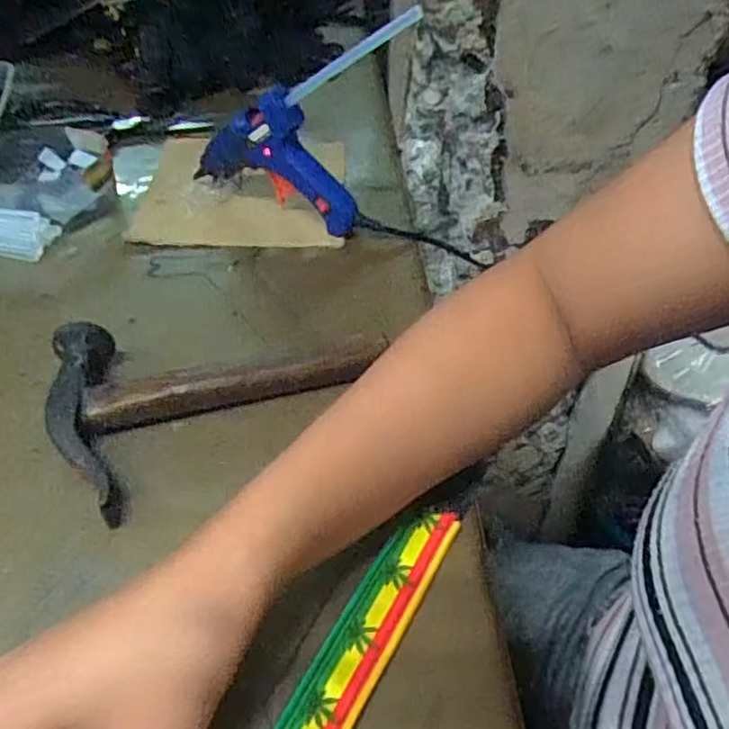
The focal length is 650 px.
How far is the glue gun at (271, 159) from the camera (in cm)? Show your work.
Edges: (204, 149), (359, 215)
True size ≈ 12.3 cm
Size in pixels = √((359 - 204)² + (215 - 149)²) = 168 px
Distance = focal length · true size / size in pixels = 650 · 12.3 / 168 = 47.6 cm
